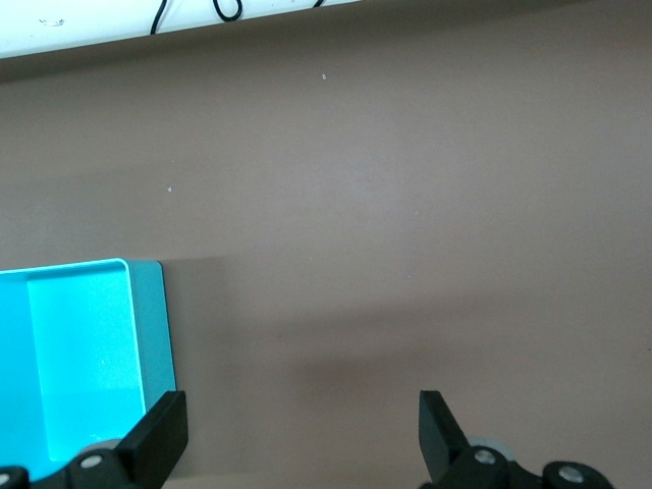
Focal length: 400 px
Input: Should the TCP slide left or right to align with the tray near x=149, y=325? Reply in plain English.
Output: For alignment with the tray near x=149, y=325, the direction of travel is left.
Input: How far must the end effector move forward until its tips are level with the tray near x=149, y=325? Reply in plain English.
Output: In the gripper's forward direction, the gap from the tips to the tray near x=149, y=325 measures 37.1 centimeters.
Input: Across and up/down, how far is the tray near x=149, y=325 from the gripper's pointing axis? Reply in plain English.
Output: Aligning the claw with the tray near x=149, y=325 in the end effector's frame takes 23.8 centimeters to the left and 7.6 centimeters down.
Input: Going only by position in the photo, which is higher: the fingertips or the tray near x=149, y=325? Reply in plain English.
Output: The tray near x=149, y=325 is higher in the photo.
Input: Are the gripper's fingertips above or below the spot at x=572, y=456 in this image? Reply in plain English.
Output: The gripper's fingertips appear above the spot at x=572, y=456 in the image.
